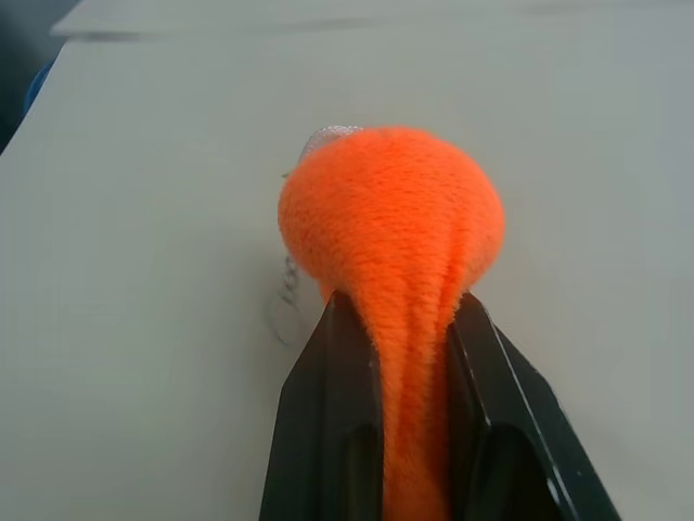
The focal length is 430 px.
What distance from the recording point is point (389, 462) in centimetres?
6.5

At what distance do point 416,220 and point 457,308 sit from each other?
0.055ft

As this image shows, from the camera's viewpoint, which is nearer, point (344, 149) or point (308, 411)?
point (308, 411)

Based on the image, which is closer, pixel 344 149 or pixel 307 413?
pixel 307 413

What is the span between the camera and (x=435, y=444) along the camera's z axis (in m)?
0.066

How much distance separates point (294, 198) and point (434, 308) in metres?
0.039

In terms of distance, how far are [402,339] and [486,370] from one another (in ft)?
0.044

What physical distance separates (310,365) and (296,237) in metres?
0.033

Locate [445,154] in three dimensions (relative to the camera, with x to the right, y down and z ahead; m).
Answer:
(0.019, -0.021, 0.084)

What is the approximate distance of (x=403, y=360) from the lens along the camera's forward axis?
68mm

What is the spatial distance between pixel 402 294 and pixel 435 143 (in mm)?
34

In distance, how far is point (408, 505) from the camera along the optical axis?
6.4cm

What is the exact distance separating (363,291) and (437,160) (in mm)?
31

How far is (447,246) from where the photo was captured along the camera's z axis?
2.97 inches

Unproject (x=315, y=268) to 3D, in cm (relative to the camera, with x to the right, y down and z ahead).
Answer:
(-0.6, 0.1, 8.7)

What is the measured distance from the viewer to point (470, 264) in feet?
0.256

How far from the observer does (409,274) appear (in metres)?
0.071

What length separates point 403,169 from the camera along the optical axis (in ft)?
0.263

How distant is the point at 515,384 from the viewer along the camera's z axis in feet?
0.200

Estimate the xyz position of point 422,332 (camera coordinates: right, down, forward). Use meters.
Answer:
(0.012, 0.011, 0.069)
